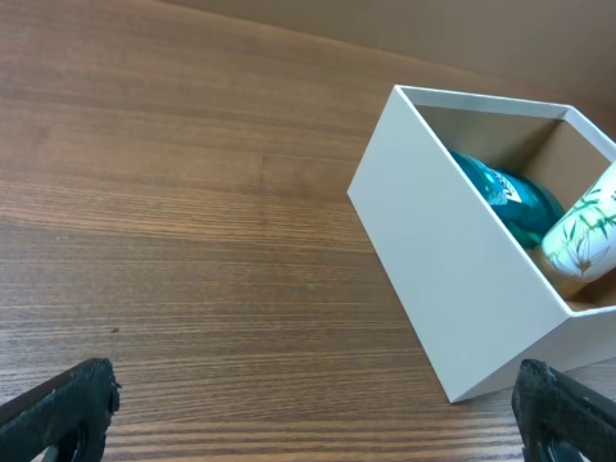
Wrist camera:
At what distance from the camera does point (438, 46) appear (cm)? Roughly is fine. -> Estimated at 61 cm.
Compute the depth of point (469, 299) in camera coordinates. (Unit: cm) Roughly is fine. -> Looks like 23 cm.
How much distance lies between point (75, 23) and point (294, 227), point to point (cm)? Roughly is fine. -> It comes to 33 cm.
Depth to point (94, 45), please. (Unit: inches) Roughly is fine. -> About 16 in.
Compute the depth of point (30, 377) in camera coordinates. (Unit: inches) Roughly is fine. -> 8 in.
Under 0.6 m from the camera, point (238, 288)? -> Yes
